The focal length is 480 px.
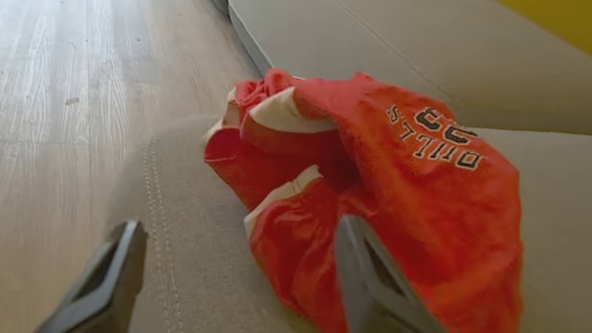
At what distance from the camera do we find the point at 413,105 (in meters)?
0.280

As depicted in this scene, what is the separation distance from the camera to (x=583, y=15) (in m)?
1.127

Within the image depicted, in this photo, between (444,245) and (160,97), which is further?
(160,97)

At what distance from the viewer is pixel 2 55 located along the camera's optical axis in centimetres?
111.8

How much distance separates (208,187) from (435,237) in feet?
0.571

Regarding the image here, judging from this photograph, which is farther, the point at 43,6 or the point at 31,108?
the point at 43,6

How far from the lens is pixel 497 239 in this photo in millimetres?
232

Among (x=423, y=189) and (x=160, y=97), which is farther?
(x=160, y=97)

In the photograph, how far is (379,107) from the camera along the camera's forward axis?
0.267 metres

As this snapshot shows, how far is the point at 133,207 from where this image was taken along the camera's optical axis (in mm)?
358

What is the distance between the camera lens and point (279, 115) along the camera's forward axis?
0.264 meters

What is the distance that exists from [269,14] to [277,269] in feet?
3.466

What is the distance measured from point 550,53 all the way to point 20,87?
107.5cm

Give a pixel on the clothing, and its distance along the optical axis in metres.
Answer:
(395, 195), 0.230 metres

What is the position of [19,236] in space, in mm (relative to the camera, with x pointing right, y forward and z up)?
(-425, 697, -108)

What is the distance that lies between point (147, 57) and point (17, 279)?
80.3 cm

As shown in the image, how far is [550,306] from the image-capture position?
12.25 inches

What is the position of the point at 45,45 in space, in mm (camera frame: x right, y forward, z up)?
(-677, 1217, 327)
